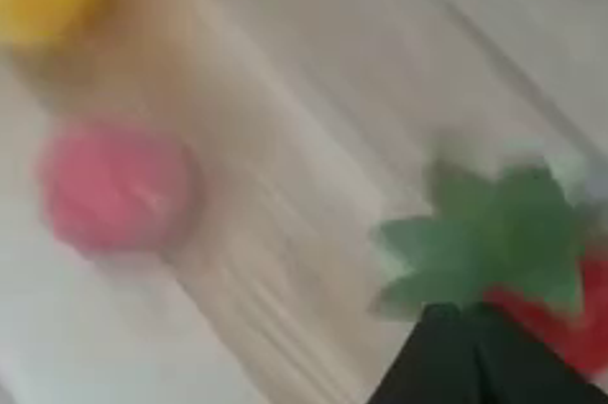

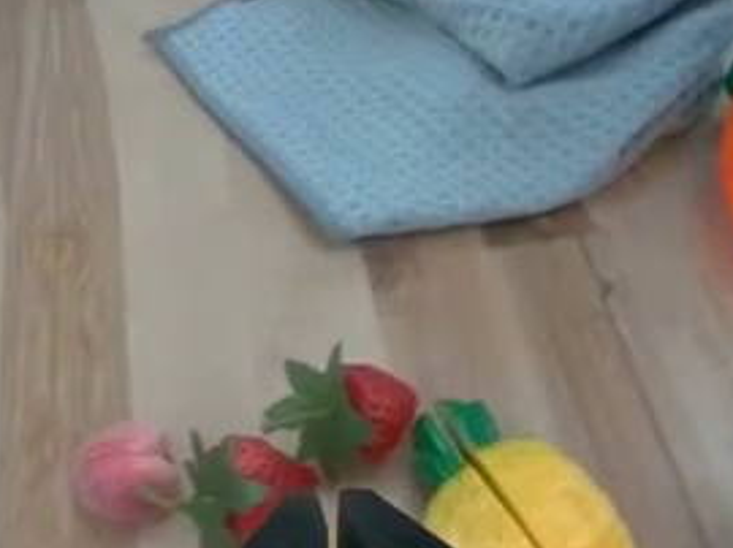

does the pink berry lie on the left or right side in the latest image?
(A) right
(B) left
B
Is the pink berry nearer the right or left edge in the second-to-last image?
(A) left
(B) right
A
